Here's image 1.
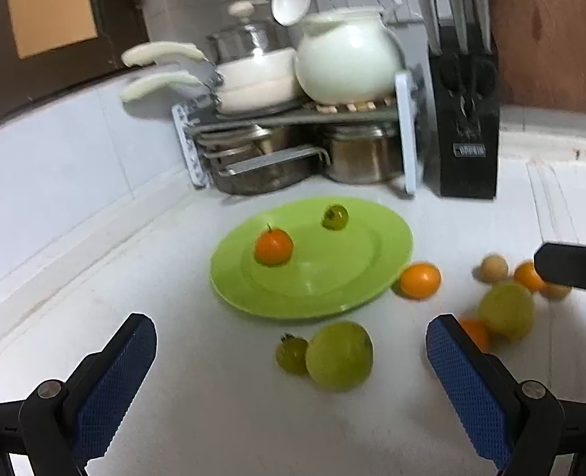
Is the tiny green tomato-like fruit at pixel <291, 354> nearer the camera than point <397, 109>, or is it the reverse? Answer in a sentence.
The nearer to the camera, of the tiny green tomato-like fruit at pixel <291, 354> and point <397, 109>, is the tiny green tomato-like fruit at pixel <291, 354>.
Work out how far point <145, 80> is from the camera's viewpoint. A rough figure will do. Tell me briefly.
The photo places point <145, 80> at a depth of 19 inches.
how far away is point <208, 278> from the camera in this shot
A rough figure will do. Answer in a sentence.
Relative to the camera, point <208, 278> sits at a depth of 16 inches.
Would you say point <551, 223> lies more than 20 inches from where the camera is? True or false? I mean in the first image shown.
false
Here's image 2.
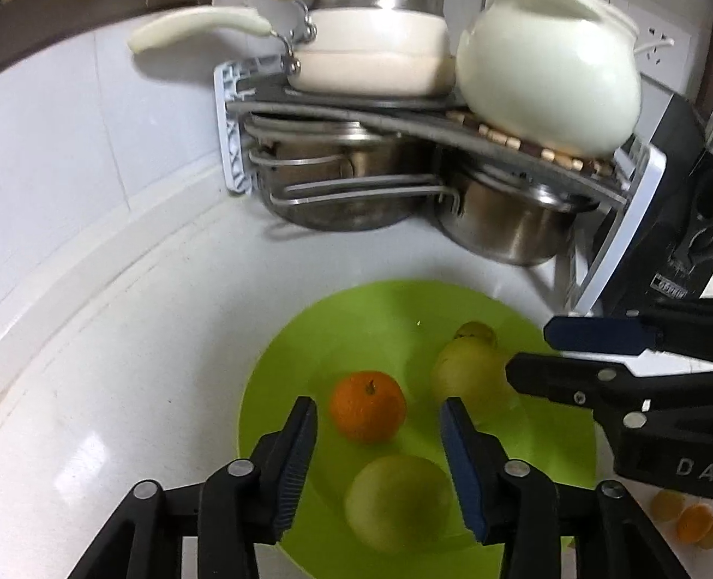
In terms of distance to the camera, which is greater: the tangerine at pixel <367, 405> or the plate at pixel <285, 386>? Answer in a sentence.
Comparing how far the tangerine at pixel <367, 405> and the plate at pixel <285, 386> are from the camera, the farther is the plate.
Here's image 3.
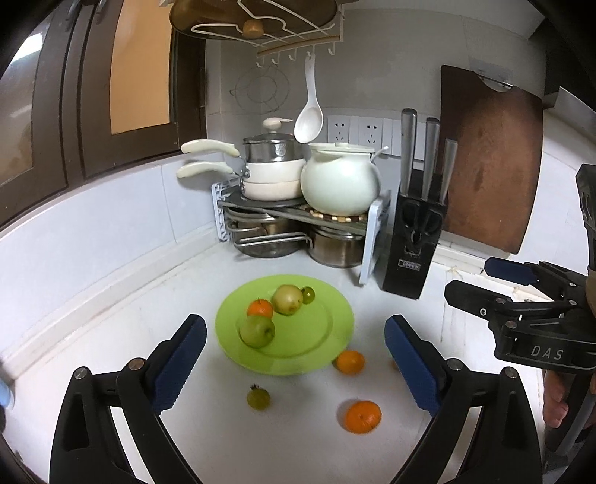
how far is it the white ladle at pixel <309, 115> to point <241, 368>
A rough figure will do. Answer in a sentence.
The white ladle at pixel <309, 115> and point <241, 368> are 20 inches apart.
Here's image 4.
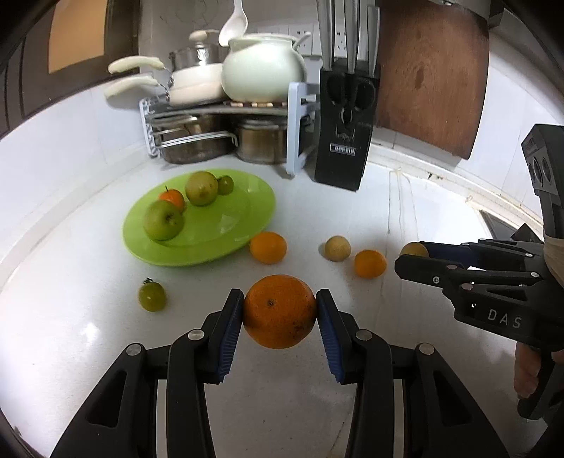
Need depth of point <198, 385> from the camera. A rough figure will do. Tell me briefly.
Point <198, 385> is at a depth of 2 inches.
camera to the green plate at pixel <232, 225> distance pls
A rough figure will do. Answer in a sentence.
The scene depth at the green plate at pixel <232, 225> is 11 inches.
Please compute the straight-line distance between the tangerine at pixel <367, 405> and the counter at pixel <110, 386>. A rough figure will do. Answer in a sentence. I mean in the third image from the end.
The distance of the tangerine at pixel <367, 405> from the counter at pixel <110, 386> is about 8 inches.
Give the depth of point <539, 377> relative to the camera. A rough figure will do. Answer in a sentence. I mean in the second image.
From where the picture was taken, point <539, 377> is about 5 inches away.
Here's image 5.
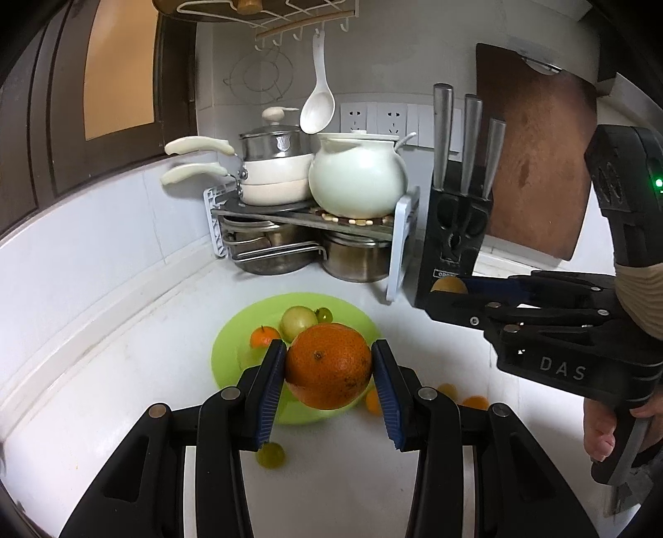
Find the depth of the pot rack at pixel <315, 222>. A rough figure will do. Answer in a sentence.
The pot rack at pixel <315, 222> sits 15 inches from the camera.
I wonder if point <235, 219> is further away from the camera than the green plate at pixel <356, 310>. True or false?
true
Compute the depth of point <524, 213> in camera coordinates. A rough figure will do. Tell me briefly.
The distance from the camera to point <524, 213> is 15 inches.
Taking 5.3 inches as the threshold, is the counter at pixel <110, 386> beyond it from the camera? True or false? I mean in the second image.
true
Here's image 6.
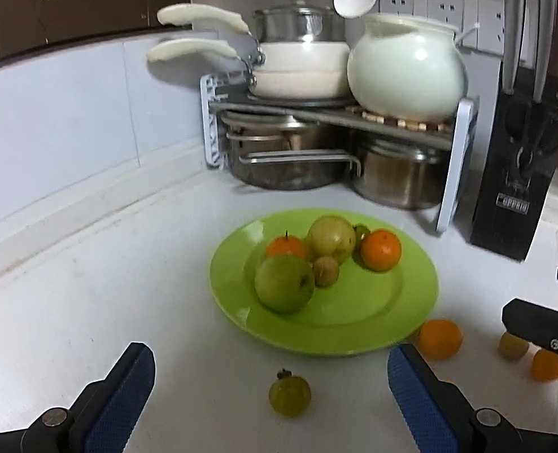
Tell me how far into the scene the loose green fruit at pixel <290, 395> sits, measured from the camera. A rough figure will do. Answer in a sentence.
The loose green fruit at pixel <290, 395> lies at roughly 8 inches from the camera.
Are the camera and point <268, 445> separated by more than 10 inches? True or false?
false
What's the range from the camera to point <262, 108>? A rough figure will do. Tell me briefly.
Along the camera's viewing axis, point <262, 108> is 18 inches out.
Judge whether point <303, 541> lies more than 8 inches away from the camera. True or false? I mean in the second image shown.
false
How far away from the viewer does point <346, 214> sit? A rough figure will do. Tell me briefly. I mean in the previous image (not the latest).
Point <346, 214> sits 15 inches from the camera.
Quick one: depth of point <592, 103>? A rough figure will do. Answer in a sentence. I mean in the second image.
The estimated depth of point <592, 103> from the camera is 6 inches.
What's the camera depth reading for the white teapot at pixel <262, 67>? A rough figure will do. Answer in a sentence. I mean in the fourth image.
As far as I can tell, the white teapot at pixel <262, 67> is 10 inches from the camera.
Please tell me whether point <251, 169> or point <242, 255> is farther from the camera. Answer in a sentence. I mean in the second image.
Of point <251, 169> and point <242, 255>, the one farther from the camera is point <251, 169>.
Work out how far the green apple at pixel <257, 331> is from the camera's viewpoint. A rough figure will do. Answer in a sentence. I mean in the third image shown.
The distance from the camera to the green apple at pixel <257, 331> is 12 inches.
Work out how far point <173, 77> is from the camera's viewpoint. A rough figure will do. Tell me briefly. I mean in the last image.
The depth of point <173, 77> is 20 inches.
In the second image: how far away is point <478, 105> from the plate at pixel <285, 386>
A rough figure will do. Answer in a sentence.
The direct distance between the plate at pixel <285, 386> and point <478, 105> works out to 9 inches.
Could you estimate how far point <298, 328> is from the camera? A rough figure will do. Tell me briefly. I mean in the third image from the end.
Measured from the camera, point <298, 328> is 4 inches away.
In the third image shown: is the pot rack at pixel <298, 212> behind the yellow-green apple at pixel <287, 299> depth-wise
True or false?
true
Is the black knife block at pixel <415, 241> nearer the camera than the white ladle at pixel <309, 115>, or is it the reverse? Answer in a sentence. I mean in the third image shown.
Checking the black knife block at pixel <415, 241> against the white ladle at pixel <309, 115>, the one with less depth is the black knife block.
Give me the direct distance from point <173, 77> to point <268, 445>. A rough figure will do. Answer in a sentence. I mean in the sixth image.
Taking depth into account, point <173, 77> and point <268, 445> are 20 inches apart.
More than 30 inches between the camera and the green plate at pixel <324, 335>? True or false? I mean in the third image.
false
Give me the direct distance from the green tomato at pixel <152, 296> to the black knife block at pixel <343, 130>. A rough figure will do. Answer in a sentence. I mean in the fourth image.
As the crow flies, the green tomato at pixel <152, 296> to the black knife block at pixel <343, 130> is 13 inches.
